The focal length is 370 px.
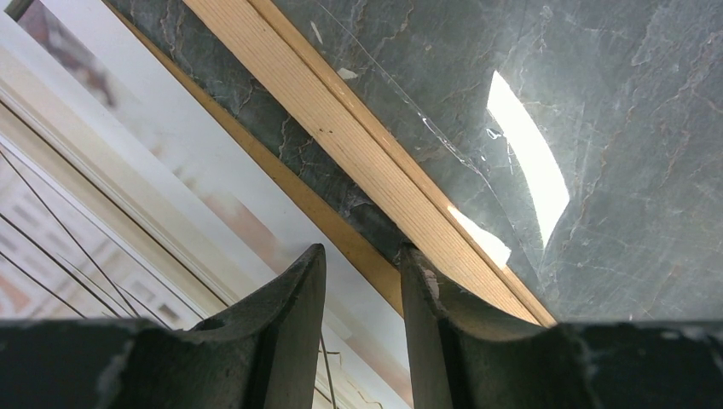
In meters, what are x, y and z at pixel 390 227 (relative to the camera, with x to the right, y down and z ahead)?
(0.009, 0.009, 0.152)

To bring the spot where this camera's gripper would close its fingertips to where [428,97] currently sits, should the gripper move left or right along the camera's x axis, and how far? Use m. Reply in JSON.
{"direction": "right", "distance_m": 0.025}

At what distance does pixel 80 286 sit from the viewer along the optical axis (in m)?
0.160

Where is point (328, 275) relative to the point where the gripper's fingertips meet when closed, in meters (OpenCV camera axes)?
(-0.014, 0.011, 0.008)

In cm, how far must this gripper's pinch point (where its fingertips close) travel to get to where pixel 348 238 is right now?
0.8

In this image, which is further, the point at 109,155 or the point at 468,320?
the point at 109,155

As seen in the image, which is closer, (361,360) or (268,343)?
(268,343)

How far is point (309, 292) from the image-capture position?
0.331 ft

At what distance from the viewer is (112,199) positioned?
0.147 meters

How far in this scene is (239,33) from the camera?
129 millimetres

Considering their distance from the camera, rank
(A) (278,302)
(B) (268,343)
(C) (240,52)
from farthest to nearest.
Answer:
(C) (240,52) → (A) (278,302) → (B) (268,343)

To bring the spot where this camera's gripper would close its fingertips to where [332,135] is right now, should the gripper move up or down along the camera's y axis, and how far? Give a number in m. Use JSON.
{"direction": "up", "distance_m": 0.045}

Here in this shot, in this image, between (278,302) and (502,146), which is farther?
(502,146)

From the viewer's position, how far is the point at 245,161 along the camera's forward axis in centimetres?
14.2

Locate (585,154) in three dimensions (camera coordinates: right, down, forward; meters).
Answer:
(0.084, -0.020, 0.141)

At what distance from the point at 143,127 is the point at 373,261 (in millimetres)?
103

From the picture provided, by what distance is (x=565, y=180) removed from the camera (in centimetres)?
14.4

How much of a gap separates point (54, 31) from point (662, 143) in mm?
226

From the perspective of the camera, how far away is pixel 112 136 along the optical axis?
13.9 centimetres

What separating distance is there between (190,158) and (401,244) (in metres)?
0.088

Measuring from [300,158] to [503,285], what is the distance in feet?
0.327

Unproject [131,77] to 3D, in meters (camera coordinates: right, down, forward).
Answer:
(-0.086, -0.046, 0.133)

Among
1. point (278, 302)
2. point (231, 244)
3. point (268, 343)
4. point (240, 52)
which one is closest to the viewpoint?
point (268, 343)

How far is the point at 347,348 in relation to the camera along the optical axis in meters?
0.168

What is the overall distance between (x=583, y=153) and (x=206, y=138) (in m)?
0.145

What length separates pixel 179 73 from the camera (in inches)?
5.25
